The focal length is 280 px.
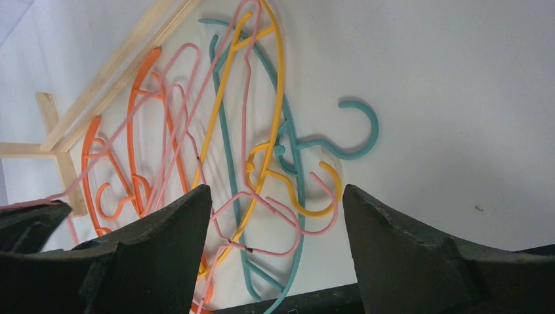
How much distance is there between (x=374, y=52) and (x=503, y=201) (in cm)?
17.0

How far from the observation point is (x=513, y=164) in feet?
0.726

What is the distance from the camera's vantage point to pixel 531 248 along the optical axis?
0.217 m

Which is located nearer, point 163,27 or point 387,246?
point 387,246

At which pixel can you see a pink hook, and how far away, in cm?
(335, 210), 28.9 cm

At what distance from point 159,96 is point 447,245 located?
1.368ft

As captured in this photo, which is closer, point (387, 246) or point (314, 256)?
point (387, 246)

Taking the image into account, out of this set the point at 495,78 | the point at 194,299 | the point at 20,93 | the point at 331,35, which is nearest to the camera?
the point at 495,78

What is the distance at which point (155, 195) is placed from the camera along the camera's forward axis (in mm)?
416

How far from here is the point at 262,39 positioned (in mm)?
330

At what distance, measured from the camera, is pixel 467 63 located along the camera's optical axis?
0.236 metres

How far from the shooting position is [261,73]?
1.090 ft

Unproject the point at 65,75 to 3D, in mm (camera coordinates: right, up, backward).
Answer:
(-413, 160, -549)

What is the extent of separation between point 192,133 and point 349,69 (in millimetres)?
219

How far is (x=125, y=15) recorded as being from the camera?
455 mm

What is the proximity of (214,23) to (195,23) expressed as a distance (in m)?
0.032

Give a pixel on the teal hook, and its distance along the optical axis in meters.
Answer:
[357,105], 0.277 meters

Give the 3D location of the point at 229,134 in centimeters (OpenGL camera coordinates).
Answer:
(-5.9, 2.9, -35.4)

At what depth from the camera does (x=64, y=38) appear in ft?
1.799
